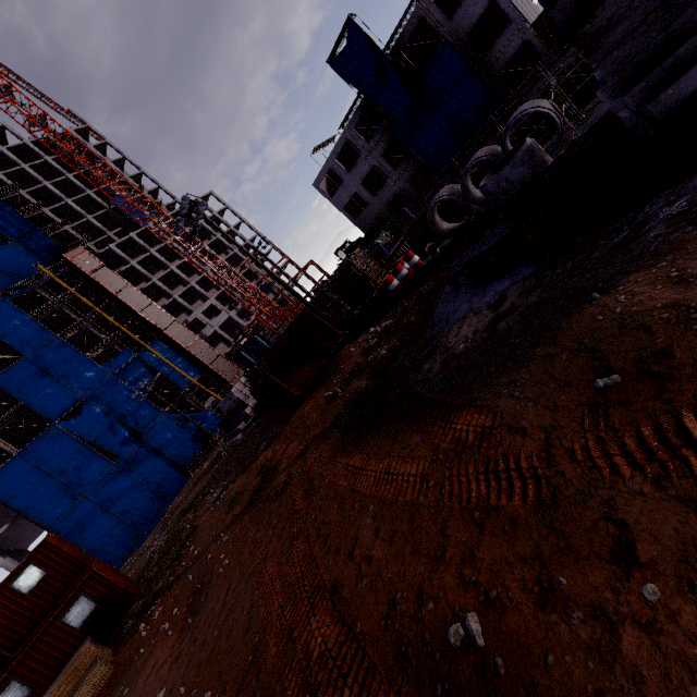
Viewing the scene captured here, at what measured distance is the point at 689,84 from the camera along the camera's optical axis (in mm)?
5004

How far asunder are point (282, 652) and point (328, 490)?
9.29 feet

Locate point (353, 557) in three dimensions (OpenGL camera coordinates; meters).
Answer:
(0.07, -3.05, -5.09)

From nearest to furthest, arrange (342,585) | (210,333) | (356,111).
1. (342,585)
2. (356,111)
3. (210,333)

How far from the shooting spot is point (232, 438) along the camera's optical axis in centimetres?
2912

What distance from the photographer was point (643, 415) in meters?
3.05

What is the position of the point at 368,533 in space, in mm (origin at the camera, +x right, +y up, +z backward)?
(300, -2746, -5184)

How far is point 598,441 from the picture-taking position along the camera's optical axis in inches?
127

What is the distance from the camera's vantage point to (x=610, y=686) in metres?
1.98

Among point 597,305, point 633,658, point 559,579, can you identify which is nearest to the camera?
point 633,658

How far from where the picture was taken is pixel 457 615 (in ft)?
10.1

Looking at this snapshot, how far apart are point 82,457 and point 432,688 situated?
49.6 m

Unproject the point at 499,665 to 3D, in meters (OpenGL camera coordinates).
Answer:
(1.10, -2.32, -2.55)

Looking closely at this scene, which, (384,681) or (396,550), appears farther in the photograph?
(396,550)

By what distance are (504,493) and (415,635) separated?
1631mm

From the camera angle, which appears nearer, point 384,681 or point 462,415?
point 384,681

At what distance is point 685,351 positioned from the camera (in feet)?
9.96

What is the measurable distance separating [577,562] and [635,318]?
8.23 feet

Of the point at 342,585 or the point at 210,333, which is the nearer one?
the point at 342,585

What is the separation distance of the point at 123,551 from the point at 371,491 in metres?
46.0

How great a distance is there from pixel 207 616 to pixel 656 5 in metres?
13.7

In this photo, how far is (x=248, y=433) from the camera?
24984 millimetres

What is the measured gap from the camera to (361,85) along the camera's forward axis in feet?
108
